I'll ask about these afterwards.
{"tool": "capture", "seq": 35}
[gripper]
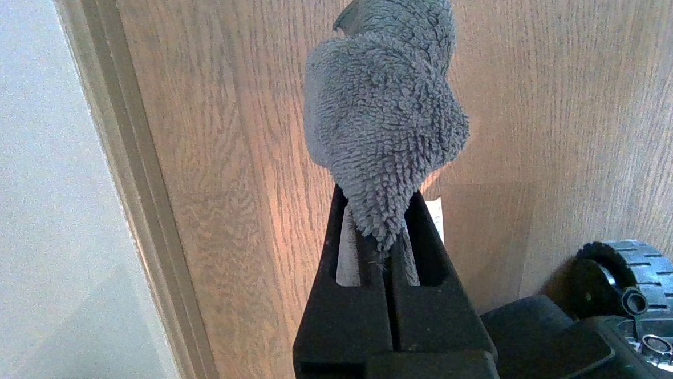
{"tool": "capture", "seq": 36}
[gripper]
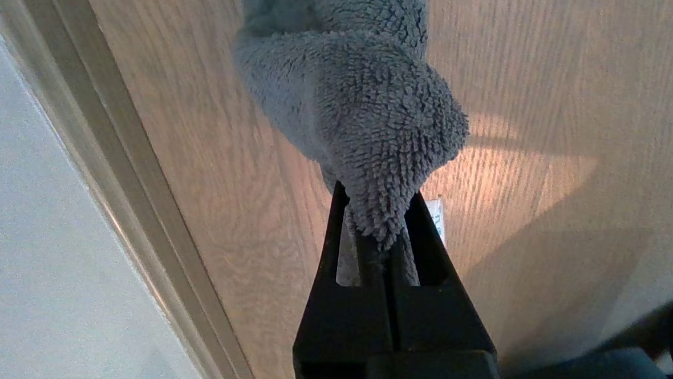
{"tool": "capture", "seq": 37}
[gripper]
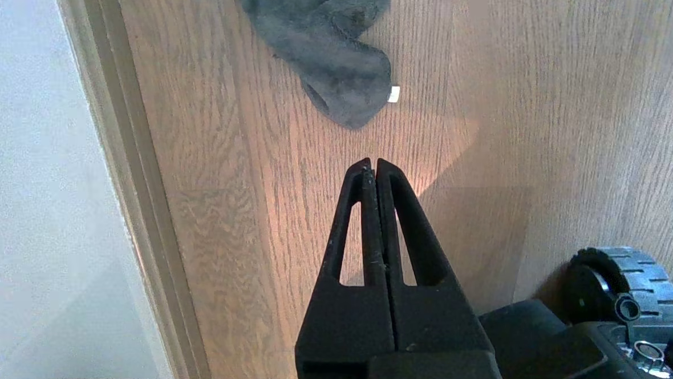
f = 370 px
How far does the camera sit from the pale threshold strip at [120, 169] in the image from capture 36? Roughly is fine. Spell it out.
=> thirty centimetres
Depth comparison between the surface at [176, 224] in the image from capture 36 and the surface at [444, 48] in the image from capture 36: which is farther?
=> the surface at [176, 224] in the image from capture 36
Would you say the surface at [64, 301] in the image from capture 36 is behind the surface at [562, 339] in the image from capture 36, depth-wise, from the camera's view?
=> no
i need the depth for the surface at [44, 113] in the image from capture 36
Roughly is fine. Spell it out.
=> twenty-four centimetres
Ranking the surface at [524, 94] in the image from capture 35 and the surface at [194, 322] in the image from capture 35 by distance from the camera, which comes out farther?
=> the surface at [194, 322] in the image from capture 35
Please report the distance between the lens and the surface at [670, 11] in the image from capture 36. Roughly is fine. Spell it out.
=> twenty-six centimetres
